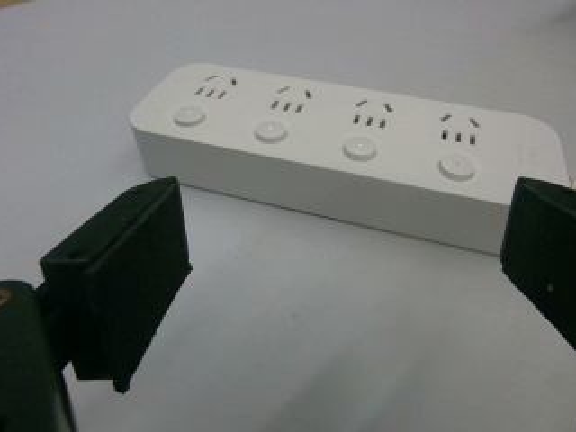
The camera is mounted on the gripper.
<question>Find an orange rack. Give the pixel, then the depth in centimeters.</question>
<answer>No orange rack in view, so I can't say.</answer>
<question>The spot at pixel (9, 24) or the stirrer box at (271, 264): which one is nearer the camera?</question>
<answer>I'd need a view that shows the stirrer box, and this one doesn't.</answer>
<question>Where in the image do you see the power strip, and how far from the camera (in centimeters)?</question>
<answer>(341, 148), 17.4 cm</answer>
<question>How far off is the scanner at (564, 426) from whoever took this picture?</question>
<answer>I can't see the scanner here.</answer>
